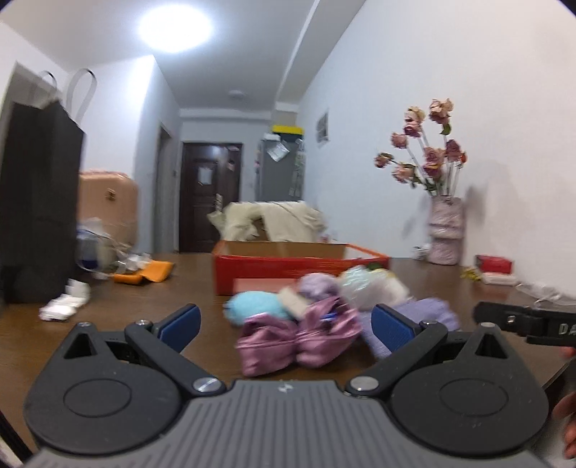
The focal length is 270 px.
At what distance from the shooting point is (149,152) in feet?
9.700

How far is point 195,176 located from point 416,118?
4.535m

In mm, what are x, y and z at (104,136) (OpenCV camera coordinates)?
(-2055, -1160, 2352)

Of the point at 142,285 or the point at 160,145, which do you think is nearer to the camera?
the point at 142,285

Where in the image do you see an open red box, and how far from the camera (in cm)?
(299,265), 45.7 cm

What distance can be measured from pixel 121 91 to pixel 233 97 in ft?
6.341

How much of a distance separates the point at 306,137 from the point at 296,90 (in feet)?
2.632

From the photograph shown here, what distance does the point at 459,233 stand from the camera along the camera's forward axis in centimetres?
79.5

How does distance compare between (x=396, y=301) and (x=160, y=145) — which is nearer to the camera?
(x=396, y=301)

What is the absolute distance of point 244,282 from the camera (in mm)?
421

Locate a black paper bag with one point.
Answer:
[36,216]

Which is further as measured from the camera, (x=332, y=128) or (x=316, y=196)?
(x=316, y=196)

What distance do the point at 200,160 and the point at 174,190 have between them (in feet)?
2.401

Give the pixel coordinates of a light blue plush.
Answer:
[257, 306]

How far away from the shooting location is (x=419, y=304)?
1.027 ft

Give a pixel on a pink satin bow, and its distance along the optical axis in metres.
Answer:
[299,337], 0.244 metres

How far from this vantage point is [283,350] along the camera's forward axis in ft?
0.764

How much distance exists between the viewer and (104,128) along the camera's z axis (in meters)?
2.336

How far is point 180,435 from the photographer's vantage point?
0.039 metres

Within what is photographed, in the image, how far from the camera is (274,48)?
2429 mm

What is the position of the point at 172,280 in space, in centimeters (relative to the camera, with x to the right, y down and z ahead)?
(-23.2, 8.2, 50.4)
